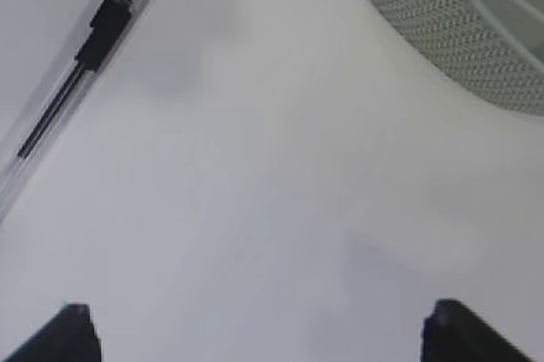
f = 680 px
[INFO] the nearby pen near (67, 84) horizontal side vs hand: left
